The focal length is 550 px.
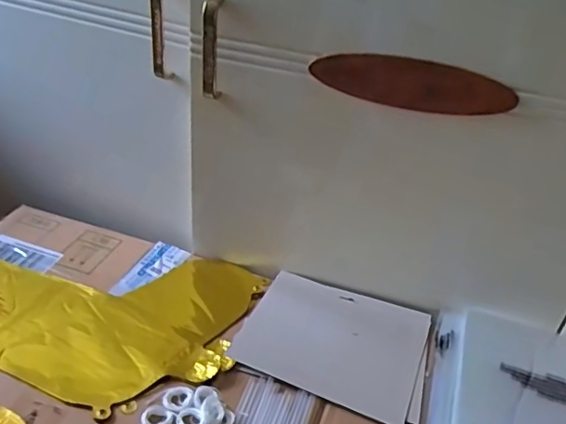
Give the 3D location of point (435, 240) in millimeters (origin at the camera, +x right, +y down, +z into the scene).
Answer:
(193, 37, 706)

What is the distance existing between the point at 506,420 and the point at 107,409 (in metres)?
0.390

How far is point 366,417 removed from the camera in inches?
21.32

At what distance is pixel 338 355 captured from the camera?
0.605m

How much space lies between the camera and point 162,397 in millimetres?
531

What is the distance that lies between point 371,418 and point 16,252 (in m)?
0.474

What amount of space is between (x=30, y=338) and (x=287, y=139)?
0.366 m

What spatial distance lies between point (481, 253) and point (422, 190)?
109 mm

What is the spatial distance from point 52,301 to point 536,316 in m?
0.579

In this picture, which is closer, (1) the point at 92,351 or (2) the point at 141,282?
(1) the point at 92,351

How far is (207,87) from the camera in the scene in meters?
0.581

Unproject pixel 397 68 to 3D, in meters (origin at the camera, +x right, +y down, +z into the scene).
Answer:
(0.110, -0.137, 0.540)

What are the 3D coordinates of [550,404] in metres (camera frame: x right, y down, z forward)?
(0.277, 0.199, 0.571)

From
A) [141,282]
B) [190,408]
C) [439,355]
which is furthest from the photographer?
[141,282]

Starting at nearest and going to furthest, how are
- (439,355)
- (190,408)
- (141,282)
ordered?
(190,408), (439,355), (141,282)

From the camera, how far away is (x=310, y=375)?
57.6 centimetres

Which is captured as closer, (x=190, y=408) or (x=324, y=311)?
(x=190, y=408)

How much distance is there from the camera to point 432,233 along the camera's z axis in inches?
27.72

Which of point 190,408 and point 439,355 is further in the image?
point 439,355

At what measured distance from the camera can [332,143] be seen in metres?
0.675

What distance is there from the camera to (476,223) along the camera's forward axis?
687 mm

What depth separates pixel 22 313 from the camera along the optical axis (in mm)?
614

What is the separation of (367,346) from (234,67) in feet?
1.118
